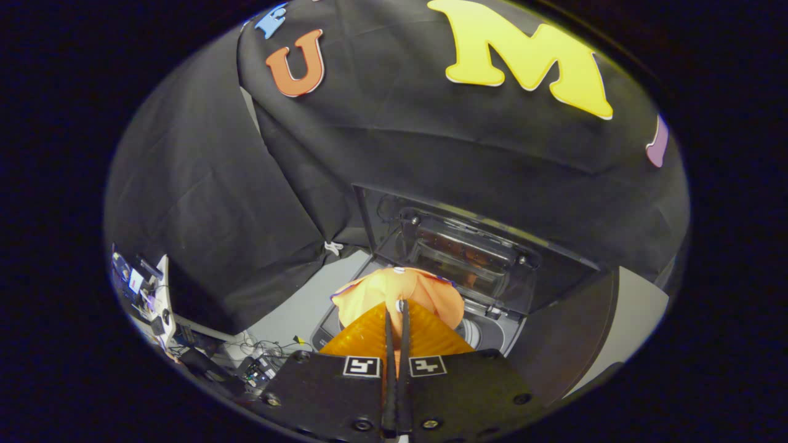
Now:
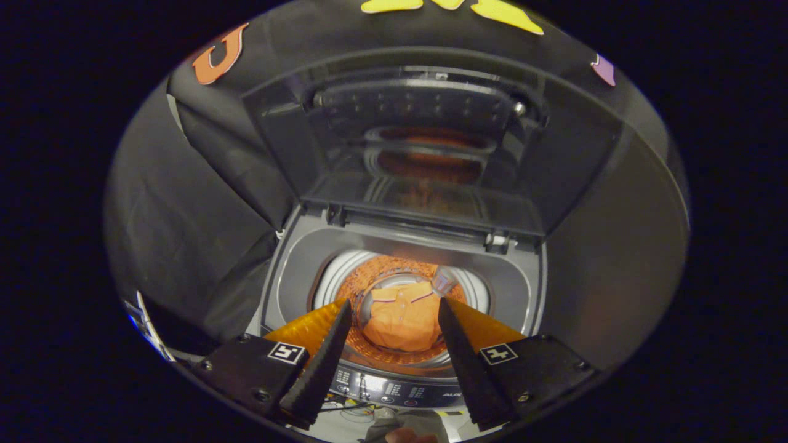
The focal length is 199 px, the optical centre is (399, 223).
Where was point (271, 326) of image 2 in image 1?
[327, 330]
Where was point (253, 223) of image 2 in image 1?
[307, 231]
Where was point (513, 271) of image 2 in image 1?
[498, 329]
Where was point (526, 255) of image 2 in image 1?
[510, 322]
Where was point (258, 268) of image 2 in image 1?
[298, 267]
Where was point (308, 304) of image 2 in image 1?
hidden
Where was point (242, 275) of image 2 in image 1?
[280, 270]
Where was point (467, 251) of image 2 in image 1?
[473, 313]
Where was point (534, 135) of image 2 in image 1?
[529, 270]
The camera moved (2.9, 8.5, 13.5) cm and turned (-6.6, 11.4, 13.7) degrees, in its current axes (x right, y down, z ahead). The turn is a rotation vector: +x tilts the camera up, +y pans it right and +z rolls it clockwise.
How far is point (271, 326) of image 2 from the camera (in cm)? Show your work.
Match in image 1: (327, 330)
Lens distortion: too large to triangulate
Depth ≈ 20.2 cm
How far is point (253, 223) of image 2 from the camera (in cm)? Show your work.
Match in image 1: (307, 231)
Lens distortion: too large to triangulate
Depth ≈ 82.3 cm
